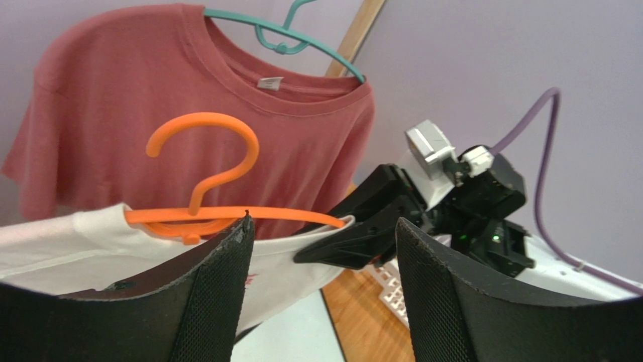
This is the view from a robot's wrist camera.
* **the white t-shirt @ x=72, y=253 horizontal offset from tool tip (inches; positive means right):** -6.3
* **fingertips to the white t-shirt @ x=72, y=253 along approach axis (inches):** 0.6
